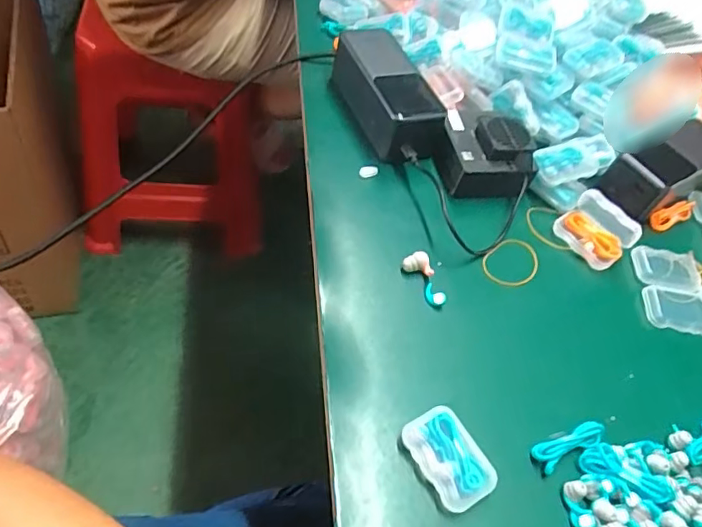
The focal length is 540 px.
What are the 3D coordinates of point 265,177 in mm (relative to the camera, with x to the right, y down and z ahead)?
(-185, -187, 1177)

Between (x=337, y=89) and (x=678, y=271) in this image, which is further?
(x=337, y=89)

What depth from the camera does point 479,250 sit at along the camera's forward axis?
42.6 cm

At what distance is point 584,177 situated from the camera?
0.469 m

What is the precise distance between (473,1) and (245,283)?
80.8 cm

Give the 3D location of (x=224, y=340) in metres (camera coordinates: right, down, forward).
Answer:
(-0.254, 0.155, 1.096)

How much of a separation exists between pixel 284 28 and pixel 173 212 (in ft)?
1.781

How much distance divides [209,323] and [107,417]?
0.257 m

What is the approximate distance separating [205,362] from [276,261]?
270mm

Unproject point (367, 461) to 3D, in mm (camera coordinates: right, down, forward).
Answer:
(9, 114, 315)

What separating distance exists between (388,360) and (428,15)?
372 mm

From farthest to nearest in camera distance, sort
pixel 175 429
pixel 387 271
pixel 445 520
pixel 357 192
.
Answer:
pixel 175 429 → pixel 357 192 → pixel 387 271 → pixel 445 520

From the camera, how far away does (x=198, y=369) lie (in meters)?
1.056

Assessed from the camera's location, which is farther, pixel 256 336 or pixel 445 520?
pixel 256 336

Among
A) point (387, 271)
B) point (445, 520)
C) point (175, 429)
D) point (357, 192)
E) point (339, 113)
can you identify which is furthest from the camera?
point (175, 429)

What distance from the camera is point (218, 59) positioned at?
809mm

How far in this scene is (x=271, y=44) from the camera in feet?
2.506

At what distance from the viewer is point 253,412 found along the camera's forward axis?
3.347 ft

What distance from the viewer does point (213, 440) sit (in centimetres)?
100.3

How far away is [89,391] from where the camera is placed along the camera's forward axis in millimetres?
1034

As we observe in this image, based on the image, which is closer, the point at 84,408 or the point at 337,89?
the point at 337,89

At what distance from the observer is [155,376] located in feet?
3.470

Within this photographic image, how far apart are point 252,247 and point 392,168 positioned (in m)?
0.801
